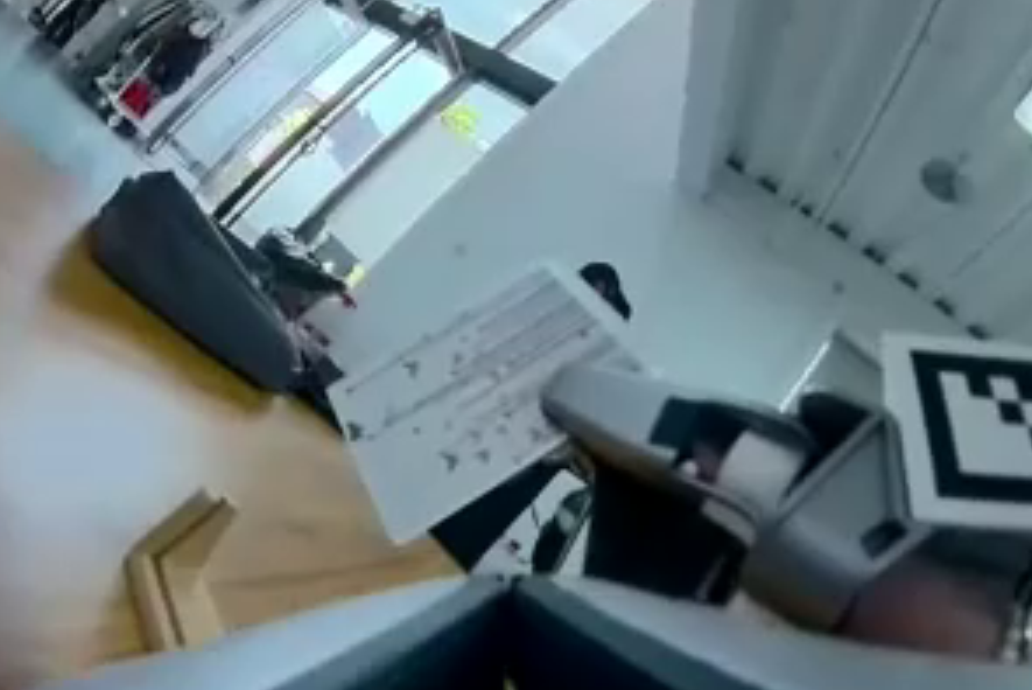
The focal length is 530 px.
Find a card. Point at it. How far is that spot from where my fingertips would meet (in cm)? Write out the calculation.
Where the fingertips would meet: pixel (530, 558), depth ≈ 11.0 cm
Card: pixel (467, 401), depth ≈ 24.0 cm
Forward = object depth - fingertip depth = 24.0 - 11.0 = 13.0 cm
Right of the fingertips ≈ -2.0 cm
Down from the fingertips ≈ -1.4 cm
Total distance = √(forward² + right² + down²) = √(13.0² + (-2.0)² + (-1.4)²) = 13.2 cm
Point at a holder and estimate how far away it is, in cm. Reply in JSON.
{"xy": [180, 565], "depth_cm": 24.9}
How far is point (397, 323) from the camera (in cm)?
299.6
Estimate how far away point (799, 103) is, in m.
2.178
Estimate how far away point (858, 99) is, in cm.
190.2
